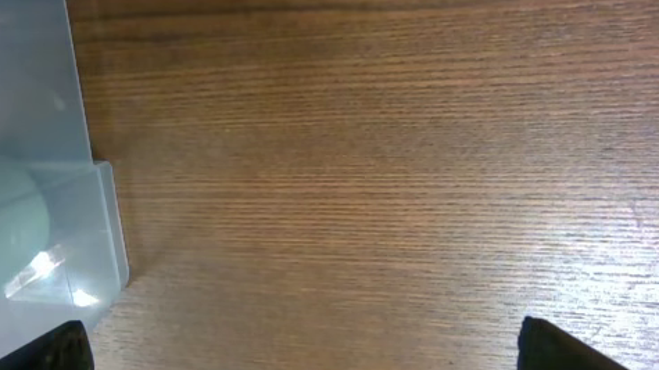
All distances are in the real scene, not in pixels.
Report the point-to-point distance between the spot at pixel x=103, y=320 and the spot at pixel x=226, y=273.

about 80 mm

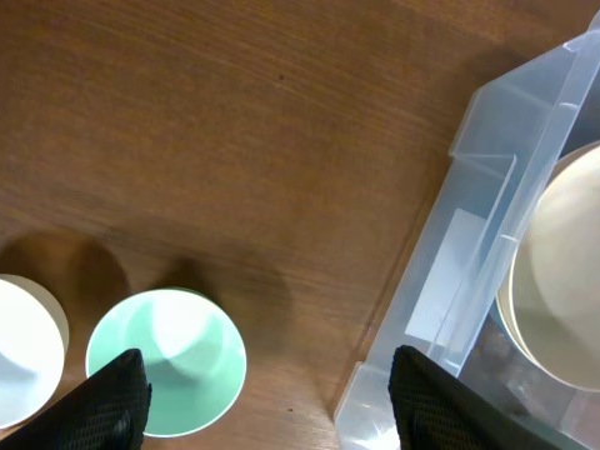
Report the point-to-point distance between the spot at pixel x=563, y=374 and the spot at pixel x=260, y=339.

about 246 mm

